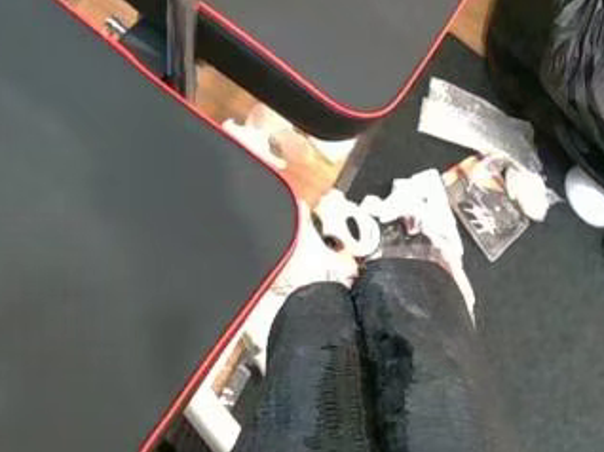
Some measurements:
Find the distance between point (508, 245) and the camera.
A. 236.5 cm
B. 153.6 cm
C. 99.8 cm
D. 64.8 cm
C

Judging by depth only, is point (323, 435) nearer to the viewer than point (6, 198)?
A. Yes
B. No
A

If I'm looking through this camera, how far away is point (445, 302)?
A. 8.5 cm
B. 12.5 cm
A

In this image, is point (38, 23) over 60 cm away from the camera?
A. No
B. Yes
A

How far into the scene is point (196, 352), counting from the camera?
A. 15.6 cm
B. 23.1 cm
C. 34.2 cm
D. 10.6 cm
C

